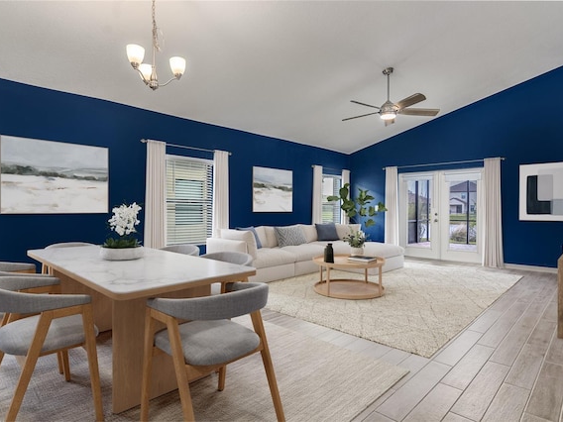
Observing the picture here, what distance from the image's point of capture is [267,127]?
6.27 m

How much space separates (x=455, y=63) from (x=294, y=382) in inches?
201

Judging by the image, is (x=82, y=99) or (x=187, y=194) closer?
(x=82, y=99)

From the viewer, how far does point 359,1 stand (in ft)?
10.9

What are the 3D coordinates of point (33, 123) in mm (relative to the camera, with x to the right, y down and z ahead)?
(-3001, -1062, 3971)

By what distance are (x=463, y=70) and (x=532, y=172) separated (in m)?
2.45

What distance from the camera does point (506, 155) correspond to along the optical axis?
6283mm

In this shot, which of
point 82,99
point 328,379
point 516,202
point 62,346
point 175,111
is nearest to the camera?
point 62,346

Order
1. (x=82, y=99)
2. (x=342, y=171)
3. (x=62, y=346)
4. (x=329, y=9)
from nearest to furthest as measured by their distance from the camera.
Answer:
(x=62, y=346) < (x=329, y=9) < (x=82, y=99) < (x=342, y=171)

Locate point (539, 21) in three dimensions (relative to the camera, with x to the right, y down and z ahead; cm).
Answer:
(334, -246, 415)

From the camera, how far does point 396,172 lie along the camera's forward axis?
786 centimetres

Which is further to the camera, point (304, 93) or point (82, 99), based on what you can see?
point (304, 93)

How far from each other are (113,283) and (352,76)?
4.51m

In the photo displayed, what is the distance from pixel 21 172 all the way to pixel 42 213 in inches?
20.6

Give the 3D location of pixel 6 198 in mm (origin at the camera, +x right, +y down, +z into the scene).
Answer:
(-3169, -144, 3790)

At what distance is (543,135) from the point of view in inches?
230

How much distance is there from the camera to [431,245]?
24.4 feet

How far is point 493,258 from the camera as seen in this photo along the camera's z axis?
633 cm

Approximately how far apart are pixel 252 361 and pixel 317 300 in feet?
5.48

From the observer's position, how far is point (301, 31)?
3.65 meters

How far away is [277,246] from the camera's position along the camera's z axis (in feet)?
20.0

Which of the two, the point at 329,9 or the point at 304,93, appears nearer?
the point at 329,9

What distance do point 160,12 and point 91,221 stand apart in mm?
2824
